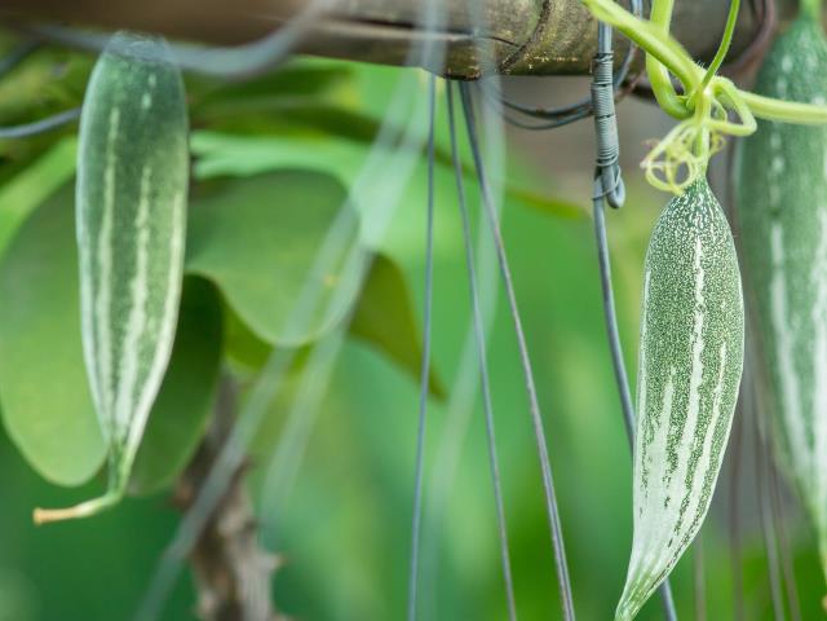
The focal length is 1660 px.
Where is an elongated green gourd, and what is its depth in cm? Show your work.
Location: (128, 241)
Opposite edges: (109, 505), (140, 39)
Size in pixels = √((140 − 109)² + (505 − 39)²) = 467 px
Actual size ≈ 11.2 cm
Depth = focal length × actual size ÷ size in pixels = 1660 × 11.2 ÷ 467 = 39.8 cm
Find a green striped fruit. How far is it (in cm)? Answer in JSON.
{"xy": [804, 271], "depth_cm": 44.7}
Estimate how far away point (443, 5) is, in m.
0.379
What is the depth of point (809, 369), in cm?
44.6
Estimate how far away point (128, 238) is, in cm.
39.8
